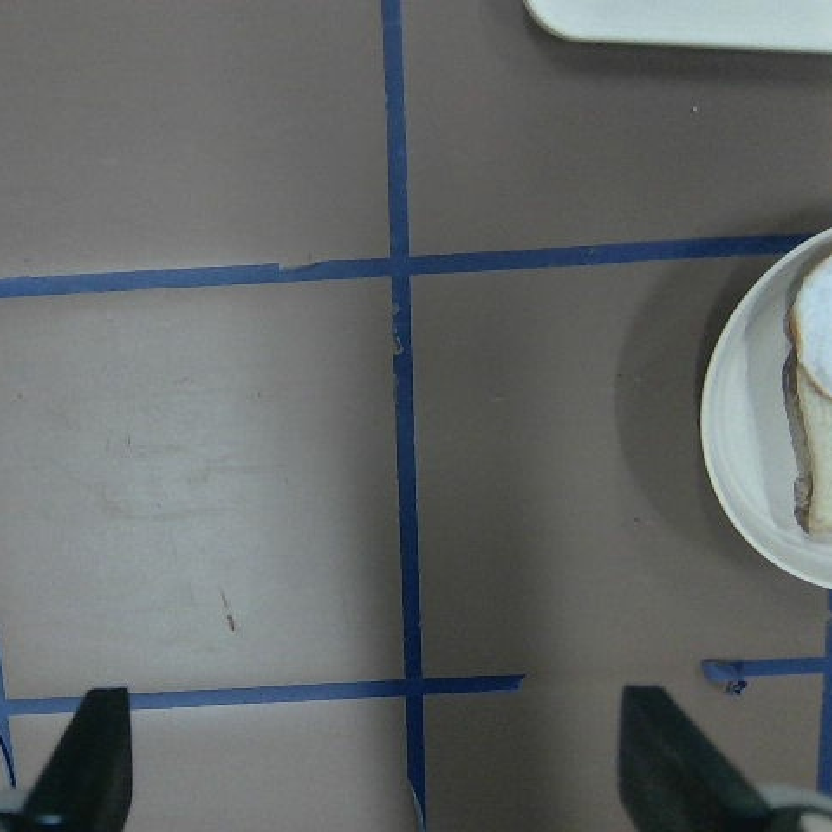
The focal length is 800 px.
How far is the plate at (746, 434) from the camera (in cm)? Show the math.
True span ~ 15.7 cm
Edge pixels: (778, 262), (778, 564)
Span in pixels = 564 - 262 = 302 px
Depth = focal length * true span / span in pixels = 800 * 15.7 / 302 = 41.6 cm
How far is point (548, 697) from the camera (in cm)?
46.4
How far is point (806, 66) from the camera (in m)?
0.409
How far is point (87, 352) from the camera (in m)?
0.433
